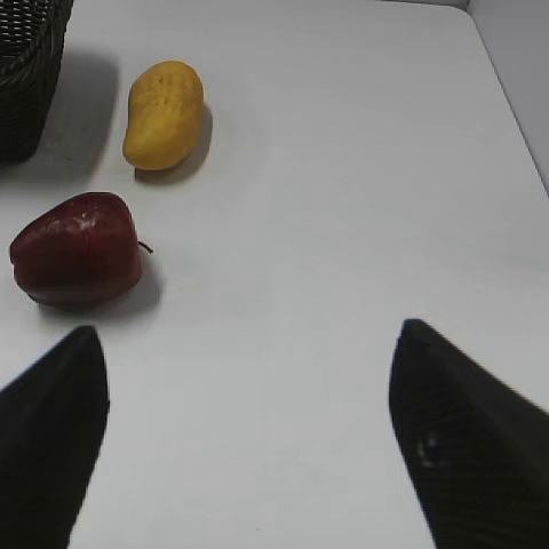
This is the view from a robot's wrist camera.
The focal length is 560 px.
[request] Find the true width of the red apple. Use meters. Return JSON.
[reply] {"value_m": 0.078}
[request] What depth does the camera see the red apple at? Use meters. Return JSON.
[reply] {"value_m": 0.341}
